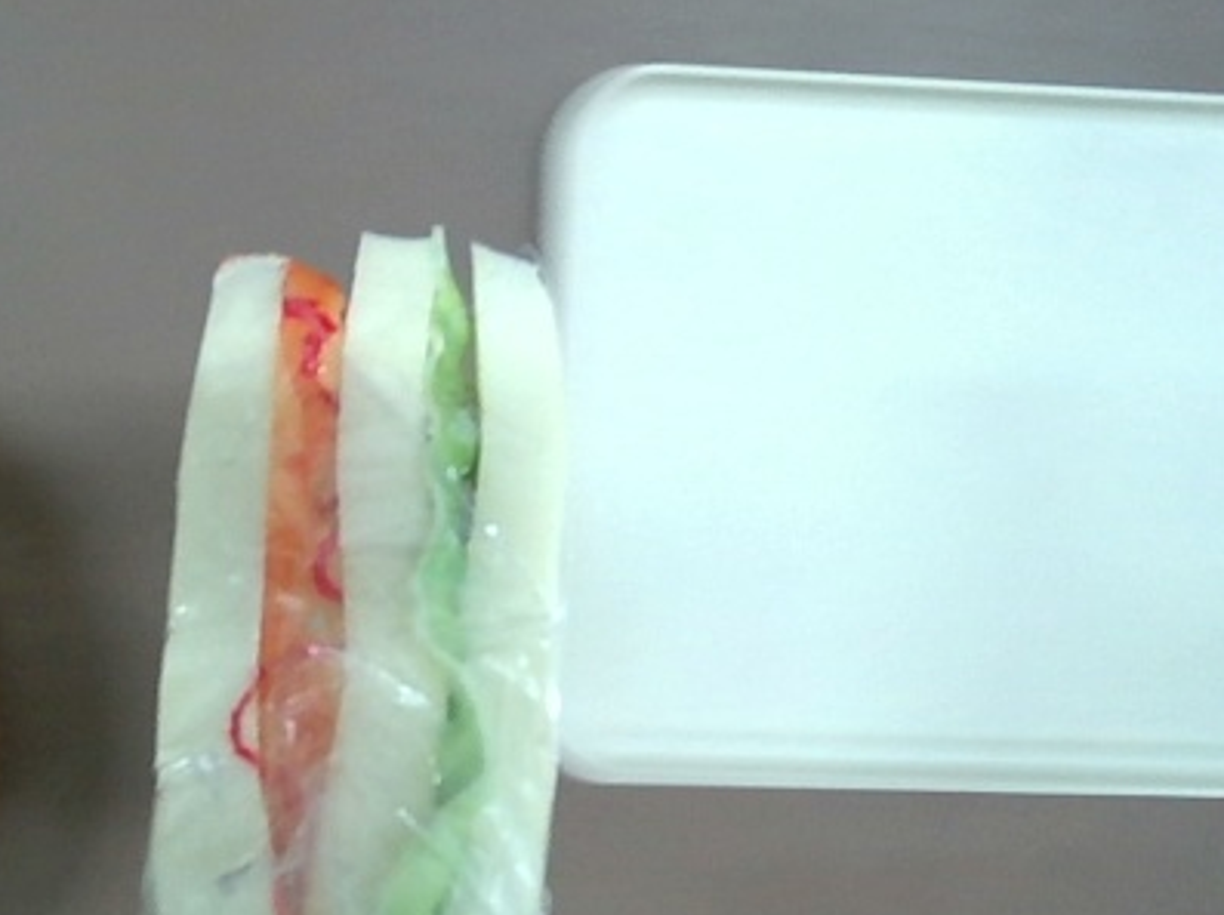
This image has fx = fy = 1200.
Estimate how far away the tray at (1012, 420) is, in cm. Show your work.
True size ≈ 26.5 cm
Edge pixels: (1012, 790), (1028, 88)
Apparent size = √((1028 - 1012)² + (790 - 88)²) = 702 px
Depth = focal length · true size / apparent size = 1200 · 26.5 / 702 = 45.3 cm
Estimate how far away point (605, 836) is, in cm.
48.1
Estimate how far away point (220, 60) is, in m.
0.414
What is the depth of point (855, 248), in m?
0.426
